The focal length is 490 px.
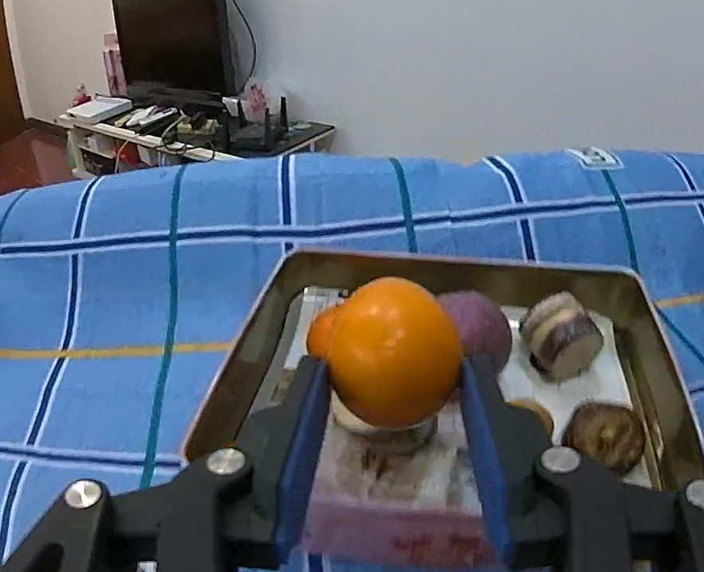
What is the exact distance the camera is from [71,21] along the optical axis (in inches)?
91.98

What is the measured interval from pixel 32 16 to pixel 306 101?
2.890 meters

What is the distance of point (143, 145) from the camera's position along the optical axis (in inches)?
69.04

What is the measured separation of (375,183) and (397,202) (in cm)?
2.1

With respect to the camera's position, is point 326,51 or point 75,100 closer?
point 326,51

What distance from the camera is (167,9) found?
61.73 inches

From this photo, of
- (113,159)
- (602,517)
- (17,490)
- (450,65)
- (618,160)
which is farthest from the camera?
(113,159)

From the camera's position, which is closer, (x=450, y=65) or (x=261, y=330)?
(x=261, y=330)

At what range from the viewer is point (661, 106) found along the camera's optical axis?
3.061ft

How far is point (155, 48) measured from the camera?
1.718 m

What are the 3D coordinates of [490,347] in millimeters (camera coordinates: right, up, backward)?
(62, -29, -214)

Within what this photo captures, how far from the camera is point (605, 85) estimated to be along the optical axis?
0.994 meters

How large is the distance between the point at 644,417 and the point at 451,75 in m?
1.223

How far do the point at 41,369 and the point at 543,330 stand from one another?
30.0 cm

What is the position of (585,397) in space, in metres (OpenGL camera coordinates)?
(0.120, -0.061, -0.230)

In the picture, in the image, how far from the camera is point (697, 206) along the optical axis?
303 mm

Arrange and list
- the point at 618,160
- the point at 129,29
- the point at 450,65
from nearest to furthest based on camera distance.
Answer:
the point at 618,160
the point at 450,65
the point at 129,29

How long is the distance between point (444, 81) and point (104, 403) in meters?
1.262

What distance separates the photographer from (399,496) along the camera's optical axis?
19.8cm

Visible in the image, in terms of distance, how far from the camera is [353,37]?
4.435 feet

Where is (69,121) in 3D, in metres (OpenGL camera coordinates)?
(-1.421, 0.772, -2.021)

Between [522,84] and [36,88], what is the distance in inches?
149.81

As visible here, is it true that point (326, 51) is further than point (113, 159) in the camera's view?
No
